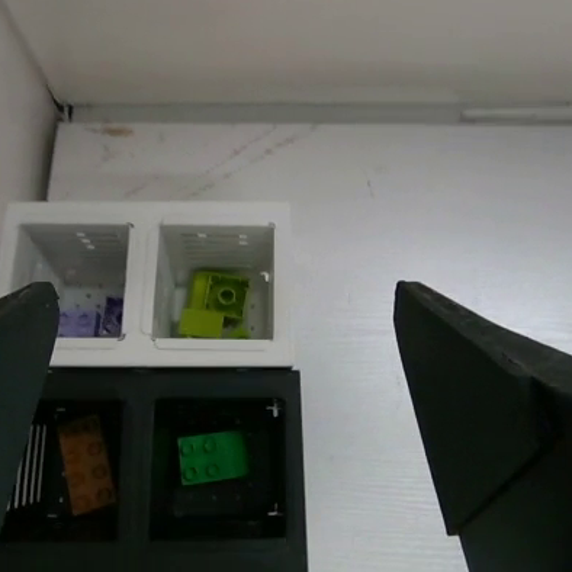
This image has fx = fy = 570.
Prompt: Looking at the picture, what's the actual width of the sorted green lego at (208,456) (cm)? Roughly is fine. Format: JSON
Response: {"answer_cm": 3}

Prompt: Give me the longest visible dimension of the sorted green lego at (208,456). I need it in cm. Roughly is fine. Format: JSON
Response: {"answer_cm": 5}

